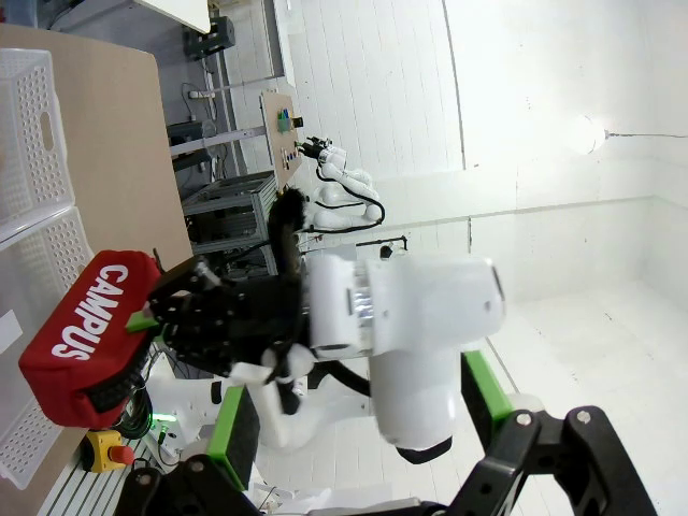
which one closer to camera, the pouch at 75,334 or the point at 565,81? the pouch at 75,334
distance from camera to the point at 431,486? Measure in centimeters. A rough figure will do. 265 cm
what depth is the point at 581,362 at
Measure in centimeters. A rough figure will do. 355 cm
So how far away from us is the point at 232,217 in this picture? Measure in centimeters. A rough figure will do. 267 cm
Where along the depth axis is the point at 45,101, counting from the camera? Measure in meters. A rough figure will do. 0.36 m
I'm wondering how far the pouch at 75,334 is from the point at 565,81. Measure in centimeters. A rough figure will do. 494 cm
